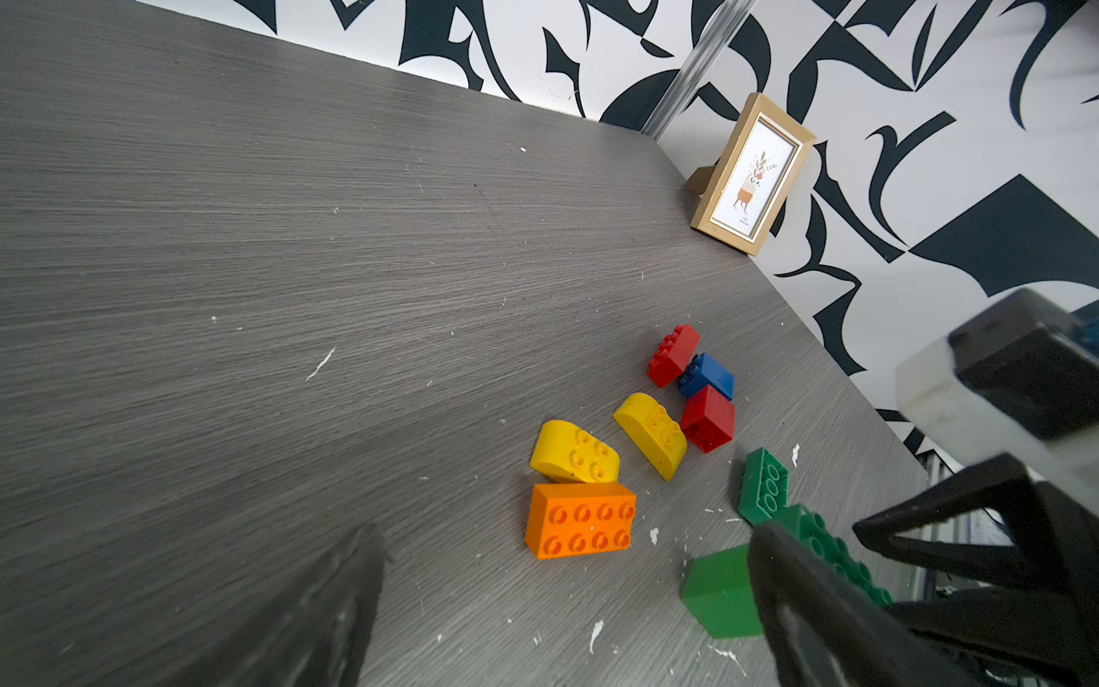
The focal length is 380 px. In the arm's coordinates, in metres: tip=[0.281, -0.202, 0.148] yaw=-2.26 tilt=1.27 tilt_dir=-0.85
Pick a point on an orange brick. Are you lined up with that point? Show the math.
Orange brick: pixel (579, 519)
Spot straight below the gripper: (425, 628)
Offset right in the image ≈ 0.067 m
Offset up in the image ≈ 0.048 m
Image right, in the arm's axes = (cos(yaw), sin(yaw)) = (cos(-2.26), sin(-2.26)) = (-0.636, -0.772)
Image up, in the arm's axes = (-sin(yaw), cos(yaw)) = (0.772, -0.636)
Move = offset right × image right + offset up × image up = 0.067 × (-0.636, -0.772) + 0.048 × (0.772, -0.636) = (-0.006, -0.082) m
New position = tip + move = (0.281, -0.202) + (-0.006, -0.082) = (0.275, -0.284) m
Distance to move = √((-0.006)² + (-0.082)²) = 0.082 m
Lined up (within 0.02 m)? 0.082 ≥ 0.02, so no
